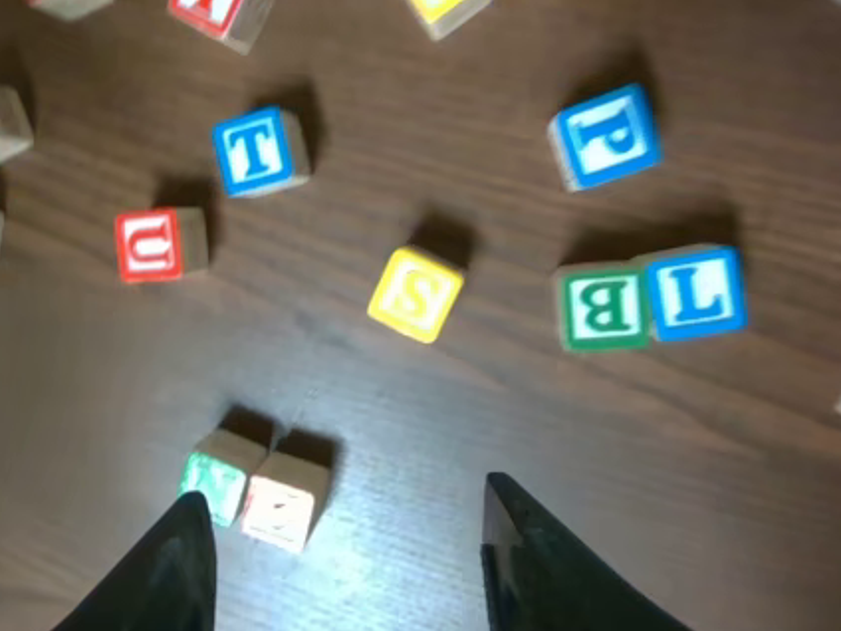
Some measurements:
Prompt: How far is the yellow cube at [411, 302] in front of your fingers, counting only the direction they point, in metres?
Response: 0.164 metres.

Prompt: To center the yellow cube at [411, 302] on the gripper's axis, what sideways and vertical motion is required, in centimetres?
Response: Right by 3.2 centimetres and down by 3.8 centimetres.

